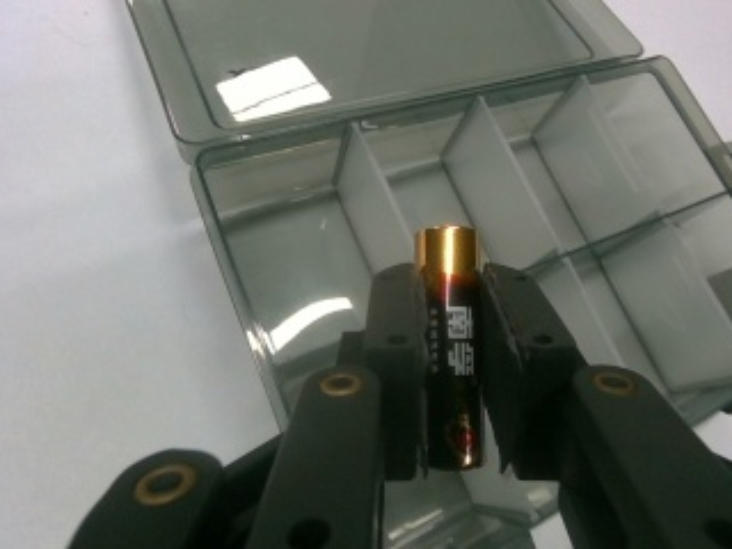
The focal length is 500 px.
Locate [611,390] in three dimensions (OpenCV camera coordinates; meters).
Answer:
(0.034, 0.016, 0.066)

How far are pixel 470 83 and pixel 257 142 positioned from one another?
11.1 cm

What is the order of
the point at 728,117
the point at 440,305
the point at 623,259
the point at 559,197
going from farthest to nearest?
the point at 728,117 → the point at 559,197 → the point at 623,259 → the point at 440,305

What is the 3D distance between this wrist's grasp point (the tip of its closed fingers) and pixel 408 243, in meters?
0.039

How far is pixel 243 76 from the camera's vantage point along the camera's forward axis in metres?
0.201

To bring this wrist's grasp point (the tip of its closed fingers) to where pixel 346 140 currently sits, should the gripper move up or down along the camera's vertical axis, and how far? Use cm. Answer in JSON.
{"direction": "up", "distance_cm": 5.1}

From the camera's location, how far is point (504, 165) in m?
0.169

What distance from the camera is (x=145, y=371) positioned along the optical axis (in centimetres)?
15.9

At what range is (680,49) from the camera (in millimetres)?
266

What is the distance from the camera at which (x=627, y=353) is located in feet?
0.637

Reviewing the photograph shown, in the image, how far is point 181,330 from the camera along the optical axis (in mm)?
165

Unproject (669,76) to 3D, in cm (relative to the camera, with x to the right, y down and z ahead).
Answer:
(13.0, -8.5, 20.2)

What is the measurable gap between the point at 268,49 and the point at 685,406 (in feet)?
0.702

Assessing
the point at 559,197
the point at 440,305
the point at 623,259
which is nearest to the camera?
the point at 440,305

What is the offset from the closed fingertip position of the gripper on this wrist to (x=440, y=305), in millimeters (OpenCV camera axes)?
(-4, -2, -18)

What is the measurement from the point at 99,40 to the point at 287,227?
102 millimetres

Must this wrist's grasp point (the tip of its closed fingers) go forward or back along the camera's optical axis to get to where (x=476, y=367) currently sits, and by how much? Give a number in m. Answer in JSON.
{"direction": "back", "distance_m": 0.021}

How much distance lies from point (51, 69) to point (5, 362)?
105 mm

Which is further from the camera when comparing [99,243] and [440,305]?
[99,243]

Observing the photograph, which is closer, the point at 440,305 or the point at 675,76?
the point at 440,305

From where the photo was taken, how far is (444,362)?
0.092 meters

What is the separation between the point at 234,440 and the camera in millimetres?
158

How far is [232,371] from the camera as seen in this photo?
0.164 meters

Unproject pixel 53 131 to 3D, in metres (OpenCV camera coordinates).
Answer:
(-0.108, -0.049, 0.179)

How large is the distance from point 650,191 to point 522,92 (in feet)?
0.194

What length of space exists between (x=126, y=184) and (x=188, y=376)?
0.233 ft
